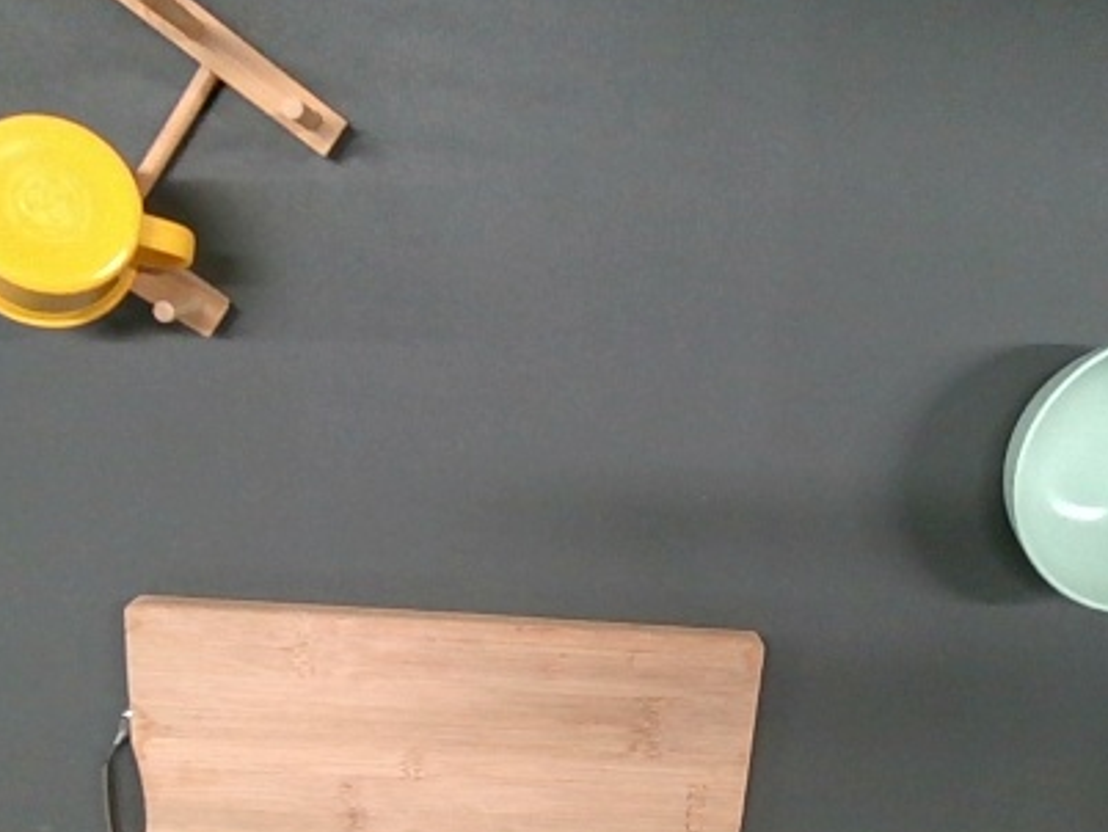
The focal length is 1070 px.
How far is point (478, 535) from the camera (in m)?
0.55
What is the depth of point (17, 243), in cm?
39.8
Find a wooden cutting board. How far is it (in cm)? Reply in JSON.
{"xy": [414, 811], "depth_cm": 58.1}
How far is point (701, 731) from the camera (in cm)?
57.0
